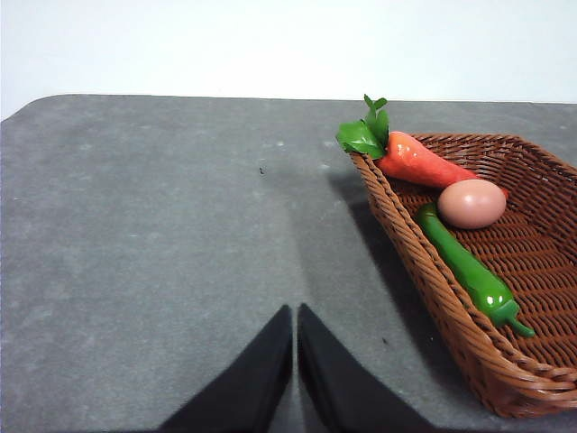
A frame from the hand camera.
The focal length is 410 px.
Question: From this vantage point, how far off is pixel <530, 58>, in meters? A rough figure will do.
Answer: 0.74 meters

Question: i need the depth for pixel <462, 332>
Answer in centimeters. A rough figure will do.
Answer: 20 centimeters

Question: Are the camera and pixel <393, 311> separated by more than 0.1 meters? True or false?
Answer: true

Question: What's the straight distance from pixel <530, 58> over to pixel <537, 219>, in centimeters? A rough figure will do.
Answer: 50 centimeters

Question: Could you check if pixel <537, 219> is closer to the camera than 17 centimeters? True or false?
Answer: false

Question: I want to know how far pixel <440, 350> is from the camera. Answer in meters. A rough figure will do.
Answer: 0.27 meters

